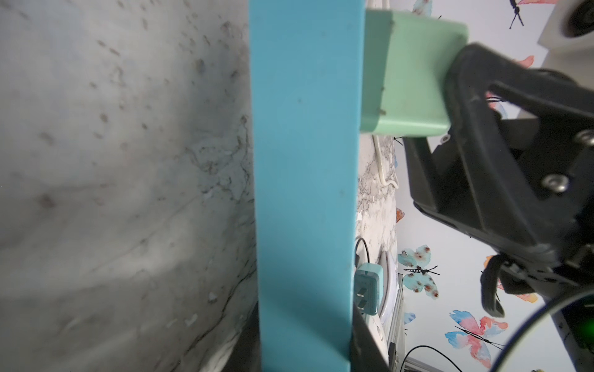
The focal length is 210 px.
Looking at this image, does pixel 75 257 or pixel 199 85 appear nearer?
pixel 75 257

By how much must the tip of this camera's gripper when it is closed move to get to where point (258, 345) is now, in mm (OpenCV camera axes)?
(-15, 1, -21)

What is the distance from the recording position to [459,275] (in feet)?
1.82

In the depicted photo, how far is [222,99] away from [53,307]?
0.258 feet

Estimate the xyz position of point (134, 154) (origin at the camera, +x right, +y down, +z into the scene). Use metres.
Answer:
(-0.050, -0.010, 0.063)

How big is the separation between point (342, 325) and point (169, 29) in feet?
0.36

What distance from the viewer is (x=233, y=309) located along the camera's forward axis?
96 mm

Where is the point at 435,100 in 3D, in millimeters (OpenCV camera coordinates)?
(48, -29, 73)

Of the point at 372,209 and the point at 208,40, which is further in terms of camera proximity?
the point at 372,209

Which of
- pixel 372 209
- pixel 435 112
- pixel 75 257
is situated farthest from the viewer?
pixel 372 209

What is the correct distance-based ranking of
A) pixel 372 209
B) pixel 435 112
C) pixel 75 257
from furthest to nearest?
pixel 372 209 → pixel 435 112 → pixel 75 257

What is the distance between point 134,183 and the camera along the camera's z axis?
0.06m

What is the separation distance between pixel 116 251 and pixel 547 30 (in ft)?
2.18

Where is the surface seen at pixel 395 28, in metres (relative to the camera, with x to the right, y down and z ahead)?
(0.031, -0.048, 0.067)

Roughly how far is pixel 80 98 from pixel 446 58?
110 mm

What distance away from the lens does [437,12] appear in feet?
1.48

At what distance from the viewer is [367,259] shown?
0.970ft

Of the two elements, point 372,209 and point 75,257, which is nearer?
point 75,257

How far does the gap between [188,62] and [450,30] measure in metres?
0.09

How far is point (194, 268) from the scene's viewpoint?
0.263 ft

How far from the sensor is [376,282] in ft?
0.76

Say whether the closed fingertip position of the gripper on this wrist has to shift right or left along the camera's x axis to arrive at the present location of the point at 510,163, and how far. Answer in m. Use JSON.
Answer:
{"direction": "right", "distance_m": 0.076}

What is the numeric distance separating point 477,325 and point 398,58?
77.1cm

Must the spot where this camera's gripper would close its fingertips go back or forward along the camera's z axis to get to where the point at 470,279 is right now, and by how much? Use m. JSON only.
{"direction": "forward", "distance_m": 0.449}

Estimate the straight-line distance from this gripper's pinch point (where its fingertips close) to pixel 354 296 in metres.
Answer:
0.17

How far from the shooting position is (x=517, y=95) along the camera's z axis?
0.238ft

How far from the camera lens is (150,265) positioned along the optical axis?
67mm
